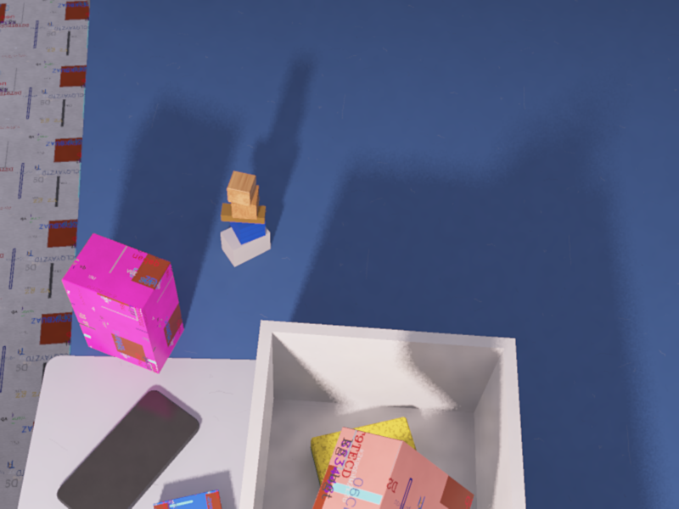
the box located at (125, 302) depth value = 91.7 centimetres
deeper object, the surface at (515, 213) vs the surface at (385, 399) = the surface at (515, 213)
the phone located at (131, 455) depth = 98.1 centimetres
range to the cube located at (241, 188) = 102.5 centimetres
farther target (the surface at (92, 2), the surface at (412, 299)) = the surface at (92, 2)
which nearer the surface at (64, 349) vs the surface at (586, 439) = the surface at (586, 439)
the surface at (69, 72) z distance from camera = 233.3 centimetres
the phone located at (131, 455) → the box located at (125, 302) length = 18.5 centimetres
